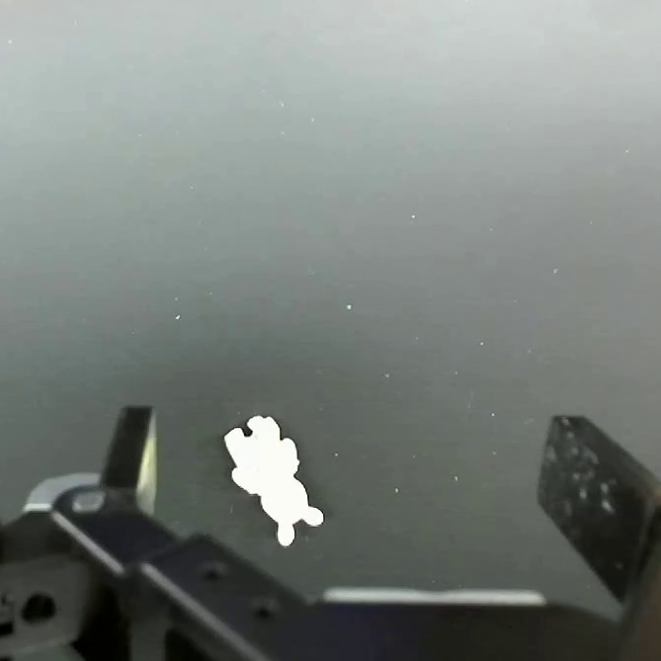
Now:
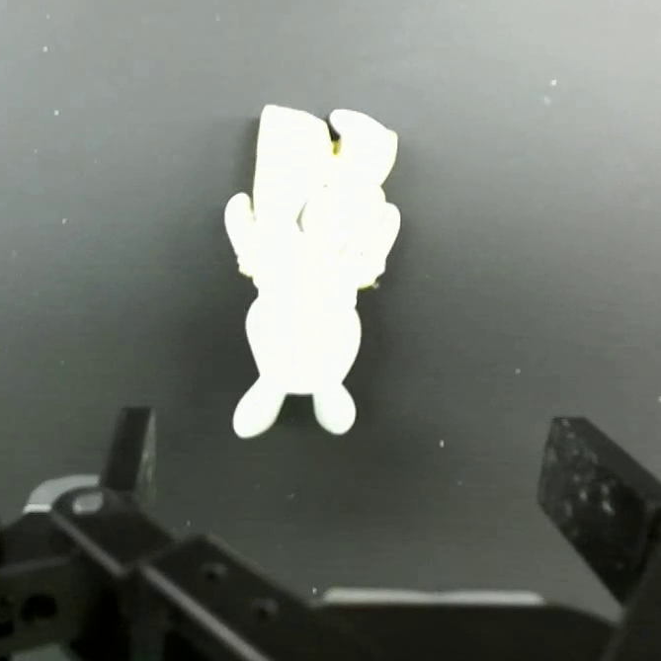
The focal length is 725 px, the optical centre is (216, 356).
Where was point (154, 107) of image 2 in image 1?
[247, 241]
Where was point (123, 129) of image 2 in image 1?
[234, 252]
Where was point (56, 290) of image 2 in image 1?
[207, 324]
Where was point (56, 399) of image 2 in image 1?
[209, 374]
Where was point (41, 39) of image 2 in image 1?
[197, 219]
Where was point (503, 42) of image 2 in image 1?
[390, 202]
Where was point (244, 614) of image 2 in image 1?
on the gripper
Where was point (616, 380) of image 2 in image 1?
[461, 336]
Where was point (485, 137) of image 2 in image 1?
[388, 240]
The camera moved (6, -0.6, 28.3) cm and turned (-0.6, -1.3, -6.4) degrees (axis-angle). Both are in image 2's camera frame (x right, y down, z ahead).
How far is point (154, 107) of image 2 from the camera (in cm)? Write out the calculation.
Match in image 1: (247, 241)
Lens distortion: small
Corrected for the turn = (247, 241) rotated by (0.6, 1.3, 6.4) degrees = (277, 238)
Disparity in y = 238 - 107 = 131 px
Pixels from centre = 238 - 356 = -118 px
Depth = (focal length * move down - pixels from centre * move ahead) / disparity = (725 * (-0.6) - (-118) * 28.3) / 131 = (-435 - (-3339.4)) / 131 = 2904.4 / 131 = 22.2 cm
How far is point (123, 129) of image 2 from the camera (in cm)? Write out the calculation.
Match in image 1: (234, 252)
Lens distortion: small
Corrected for the turn = (234, 252) rotated by (0.6, 1.3, 6.4) degrees = (262, 248)
Disparity in x = 262 - 123 = 139 px
Pixels from centre = 262 - 216 = 46 px
Depth = (focal length * move right - pixels from centre * move ahead) / disparity = (725 * 6 - 46 * 28.3) / 139 = (4350 - 1301.8) / 139 = 3048.2 / 139 = 21.9 cm
